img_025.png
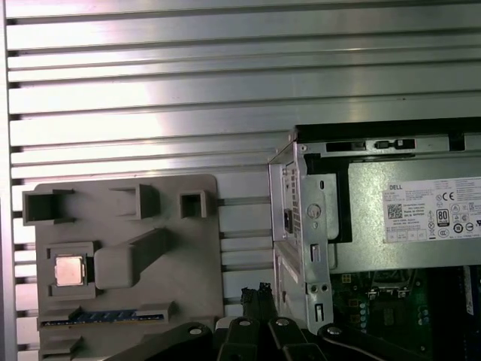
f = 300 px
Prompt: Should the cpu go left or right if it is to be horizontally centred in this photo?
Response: Right.

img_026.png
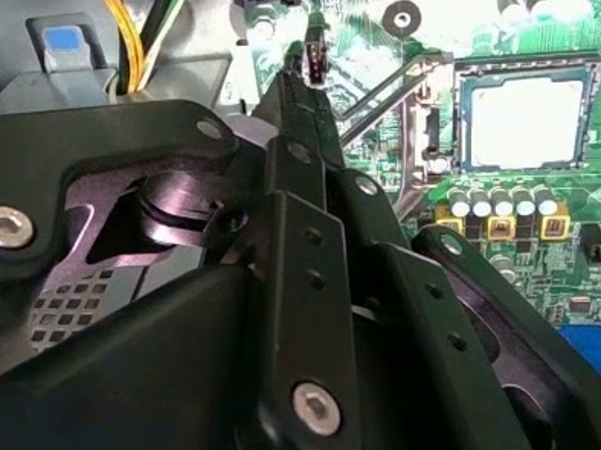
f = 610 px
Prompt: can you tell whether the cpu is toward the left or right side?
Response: Right.

